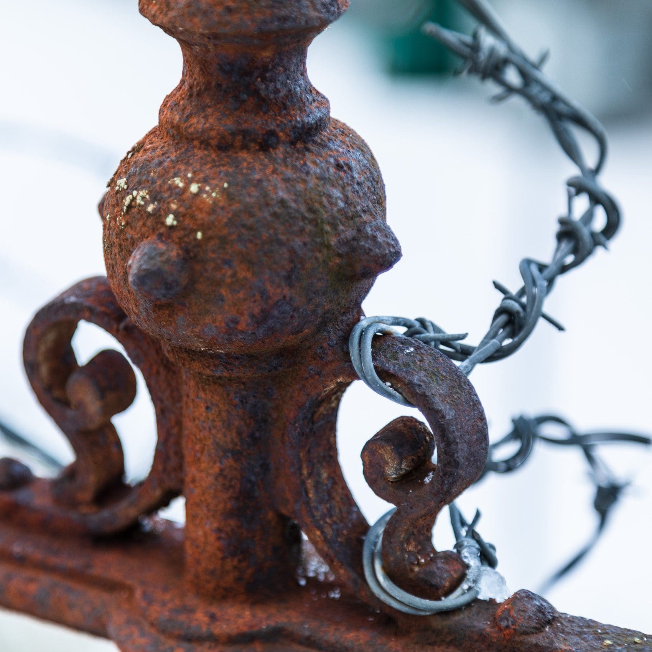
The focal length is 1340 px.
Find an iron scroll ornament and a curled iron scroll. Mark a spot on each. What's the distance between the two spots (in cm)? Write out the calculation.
Iron scroll ornament: pixel (302, 456), depth: about 35.3 cm
Curled iron scroll: pixel (387, 468), depth: about 33.7 cm
Difference in the image plane: about 2.2 cm
Depth difference = 35.3 - 33.7 = 1.6 cm
Distance = sqrt(difference in the image plane^2 + depth difference^2) = sqrt(2.2^2 + 1.6^2) = 2.7 cm
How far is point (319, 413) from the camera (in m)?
0.352
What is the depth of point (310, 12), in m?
0.313
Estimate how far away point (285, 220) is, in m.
0.316
